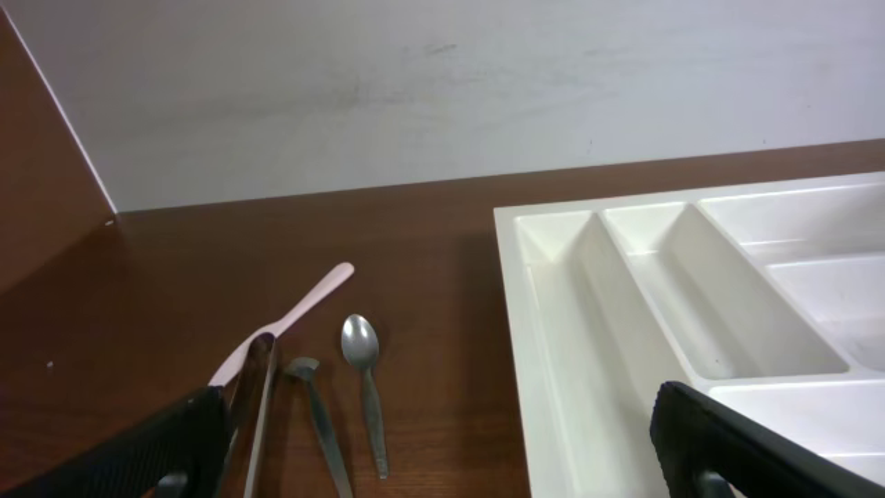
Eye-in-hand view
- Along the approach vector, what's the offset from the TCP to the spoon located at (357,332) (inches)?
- ~7.9 inches
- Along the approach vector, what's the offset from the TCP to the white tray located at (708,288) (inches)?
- ~9.4 inches
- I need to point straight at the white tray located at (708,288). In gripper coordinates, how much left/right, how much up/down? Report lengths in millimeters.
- 213 millimeters to the right / 113 millimeters down
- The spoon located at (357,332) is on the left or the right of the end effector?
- Left
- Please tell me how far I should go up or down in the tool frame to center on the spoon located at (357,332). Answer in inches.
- 5.1 inches down
